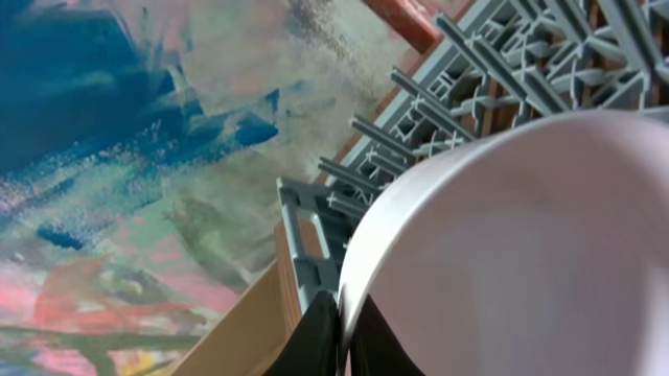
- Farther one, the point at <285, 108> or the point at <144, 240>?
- the point at <144, 240>
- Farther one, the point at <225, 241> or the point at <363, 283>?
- the point at <225, 241>
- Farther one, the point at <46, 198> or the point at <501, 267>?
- the point at <46, 198>
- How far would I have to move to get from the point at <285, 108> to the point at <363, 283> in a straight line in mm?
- 393mm
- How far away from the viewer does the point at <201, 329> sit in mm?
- 771mm
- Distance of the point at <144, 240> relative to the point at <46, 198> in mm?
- 142mm
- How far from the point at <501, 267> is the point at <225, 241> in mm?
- 533mm
